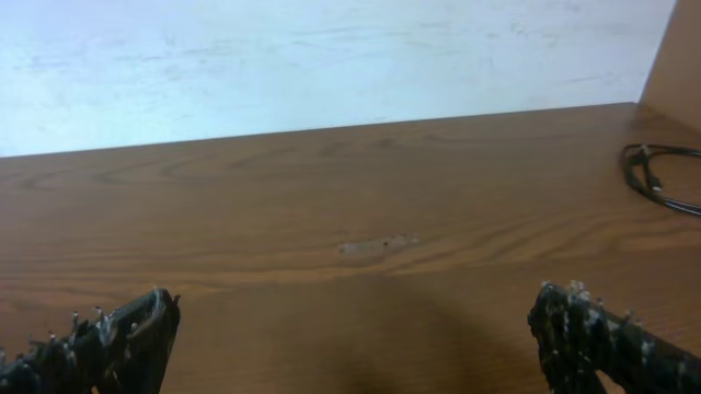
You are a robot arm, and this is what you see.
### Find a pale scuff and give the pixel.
(378, 244)

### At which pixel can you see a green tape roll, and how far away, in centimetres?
I don't see any green tape roll in this image.

